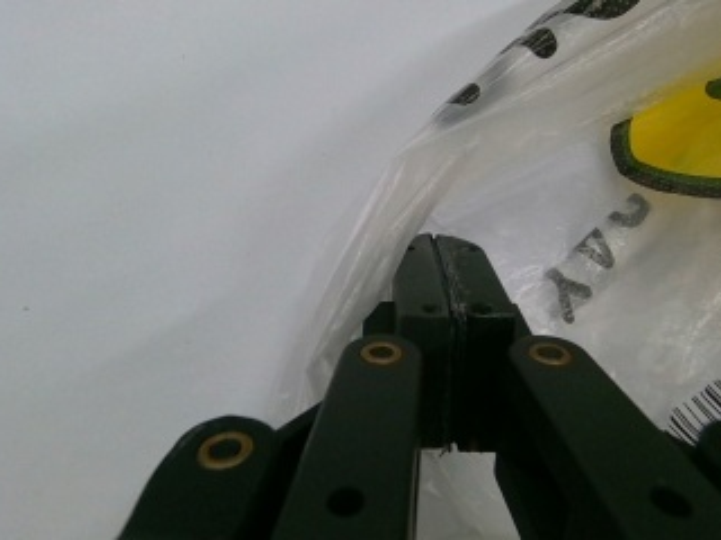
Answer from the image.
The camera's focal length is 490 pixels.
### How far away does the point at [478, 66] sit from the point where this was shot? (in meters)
around 0.148 meters

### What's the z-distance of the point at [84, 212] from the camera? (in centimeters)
around 11.5 centimeters

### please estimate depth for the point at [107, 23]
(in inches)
around 5.4 inches

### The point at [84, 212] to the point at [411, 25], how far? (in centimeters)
around 10.8 centimeters

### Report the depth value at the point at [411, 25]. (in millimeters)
around 153 millimeters

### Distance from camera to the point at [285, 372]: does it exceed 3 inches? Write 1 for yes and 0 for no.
1

